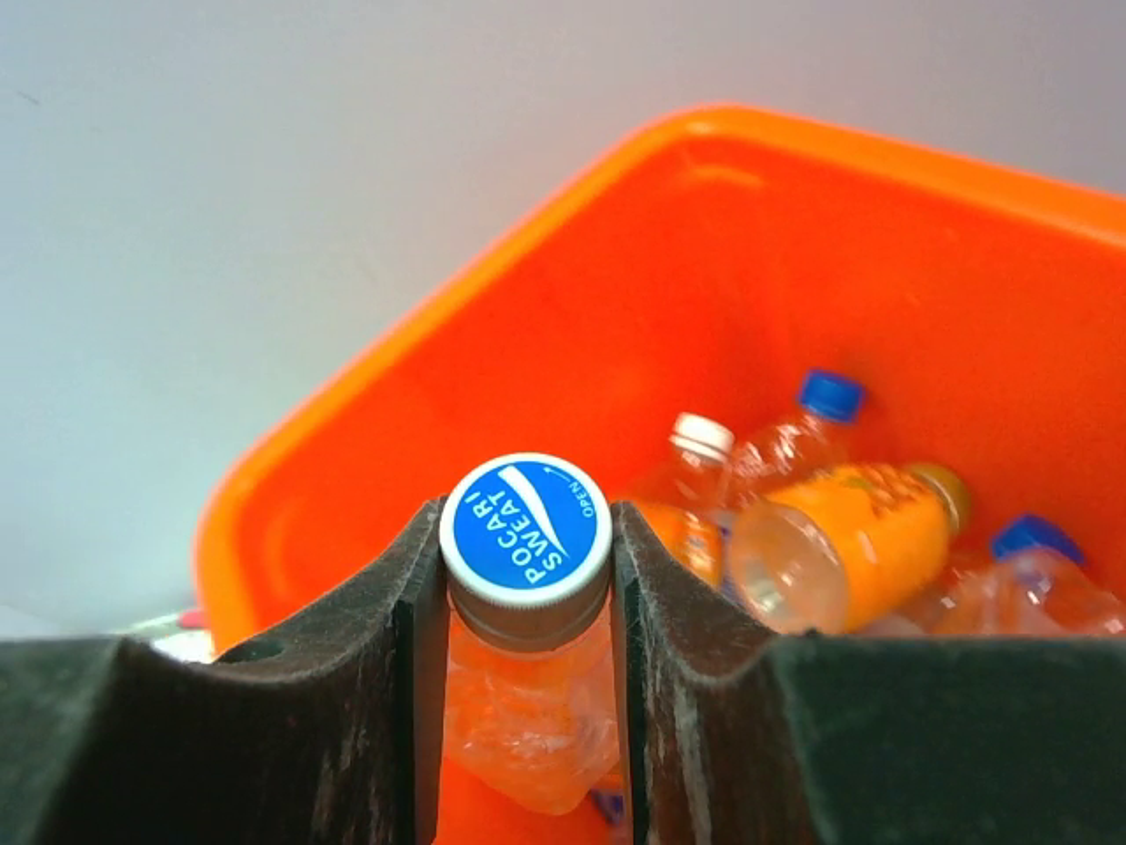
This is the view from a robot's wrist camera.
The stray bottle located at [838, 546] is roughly 5.9 cm across.
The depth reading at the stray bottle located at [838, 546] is 25.9 cm.
